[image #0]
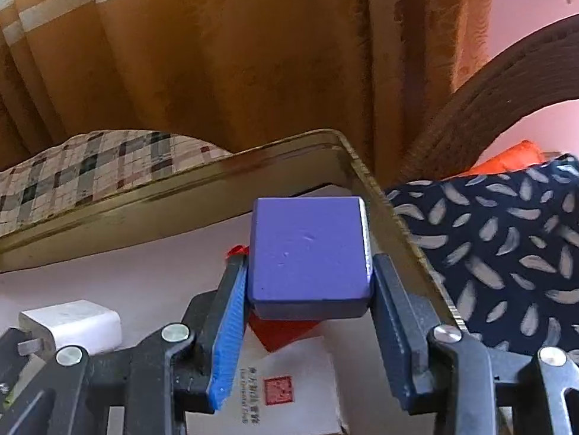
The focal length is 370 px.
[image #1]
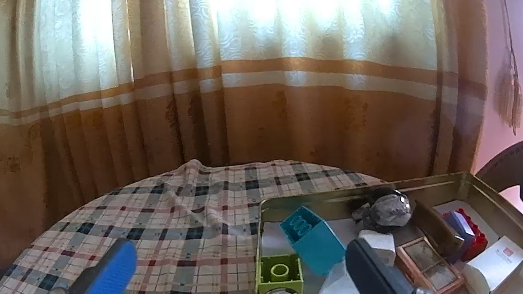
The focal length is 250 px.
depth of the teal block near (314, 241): 0.183 m.
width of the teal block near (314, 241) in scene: 0.032 m.
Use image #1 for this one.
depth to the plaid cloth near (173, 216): 0.336 m.
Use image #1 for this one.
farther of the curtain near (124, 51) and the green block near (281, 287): The curtain.
